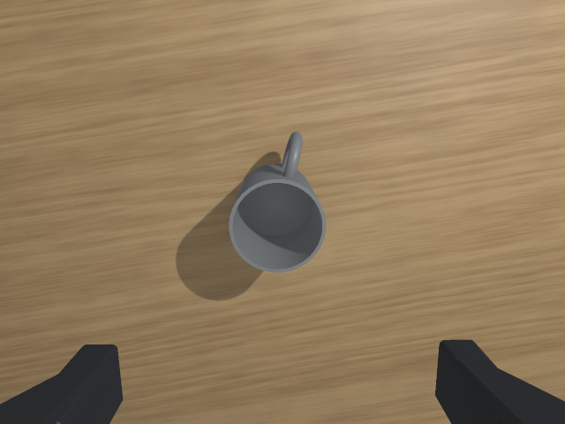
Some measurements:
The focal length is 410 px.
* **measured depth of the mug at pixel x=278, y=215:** 42.5 centimetres
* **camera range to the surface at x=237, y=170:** 41.6 centimetres
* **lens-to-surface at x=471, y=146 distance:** 41.8 centimetres
